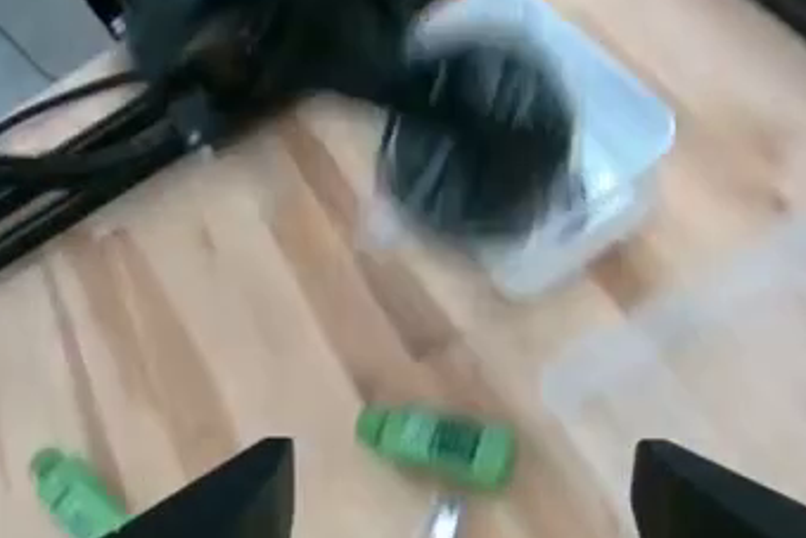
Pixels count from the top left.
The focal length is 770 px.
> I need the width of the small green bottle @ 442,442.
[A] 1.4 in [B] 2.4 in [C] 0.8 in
[A]
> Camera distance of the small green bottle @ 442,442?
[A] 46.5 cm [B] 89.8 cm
[A]
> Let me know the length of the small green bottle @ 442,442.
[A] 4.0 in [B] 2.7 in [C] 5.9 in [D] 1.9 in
[A]
